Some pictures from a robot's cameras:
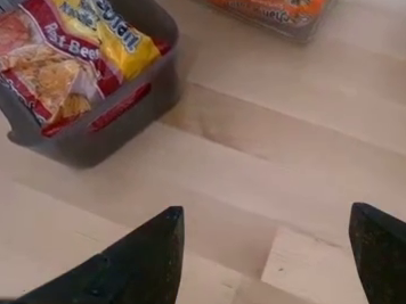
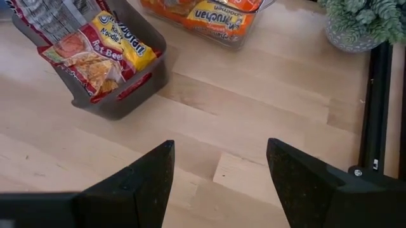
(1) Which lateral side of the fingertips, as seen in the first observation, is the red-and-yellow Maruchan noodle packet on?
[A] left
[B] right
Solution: A
